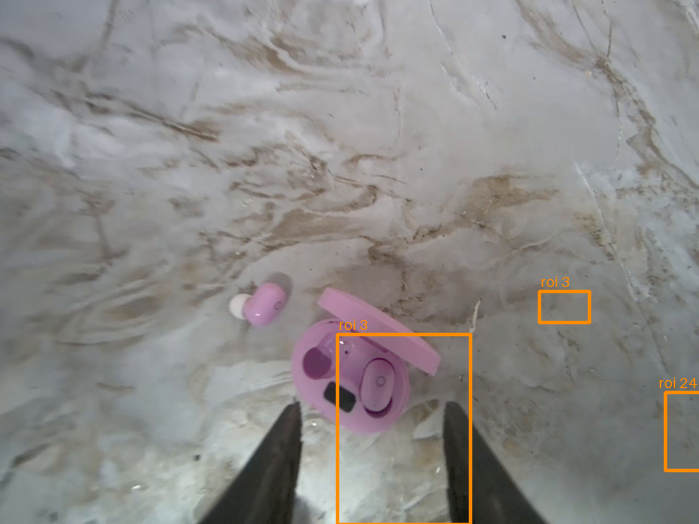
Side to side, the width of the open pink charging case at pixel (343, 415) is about fifty-eight millimetres.
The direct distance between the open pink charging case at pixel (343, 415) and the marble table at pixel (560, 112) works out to two hundred twenty-three millimetres.
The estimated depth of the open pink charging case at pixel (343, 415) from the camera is one hundred forty-seven millimetres.
